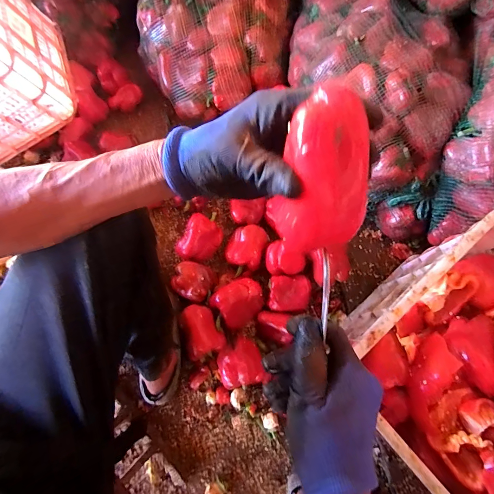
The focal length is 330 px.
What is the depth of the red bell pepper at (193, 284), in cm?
79.4
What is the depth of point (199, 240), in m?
0.776
